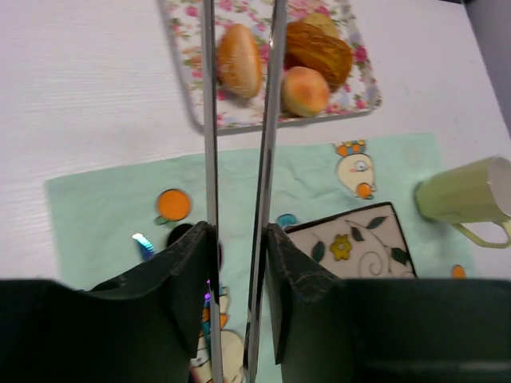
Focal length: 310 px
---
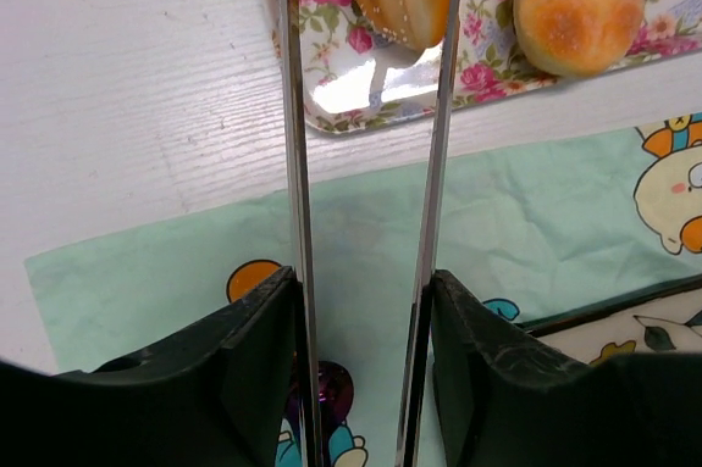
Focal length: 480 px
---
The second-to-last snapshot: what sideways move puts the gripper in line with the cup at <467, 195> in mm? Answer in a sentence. The left/right gap between the gripper fingers and the cup at <467, 195> measures 287 mm right.
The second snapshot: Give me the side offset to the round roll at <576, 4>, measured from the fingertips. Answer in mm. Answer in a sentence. The side-to-side move that centers the gripper on the round roll at <576, 4> is 94 mm right.
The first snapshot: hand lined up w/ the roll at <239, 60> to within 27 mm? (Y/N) N
